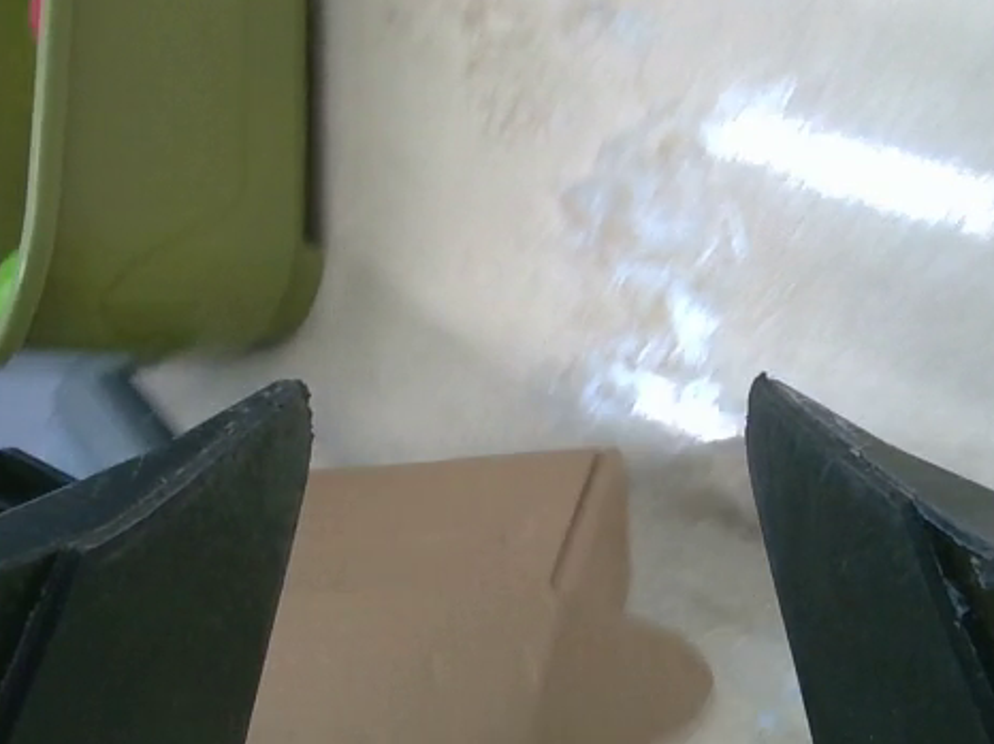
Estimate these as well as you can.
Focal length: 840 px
The lateral shift required before the jaws line up with the box at x=455, y=636 is 18 millimetres left.
The box at x=455, y=636 is at a depth of 213 millimetres.
